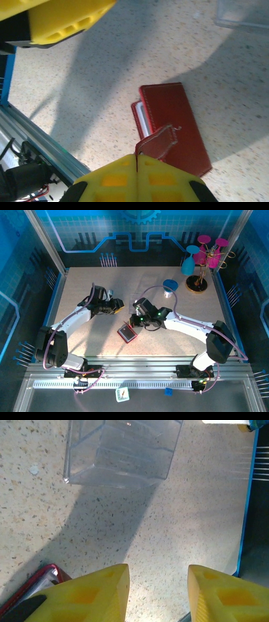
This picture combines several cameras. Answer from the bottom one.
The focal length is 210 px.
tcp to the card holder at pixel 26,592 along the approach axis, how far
5.5cm
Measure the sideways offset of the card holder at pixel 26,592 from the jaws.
11.8cm to the left
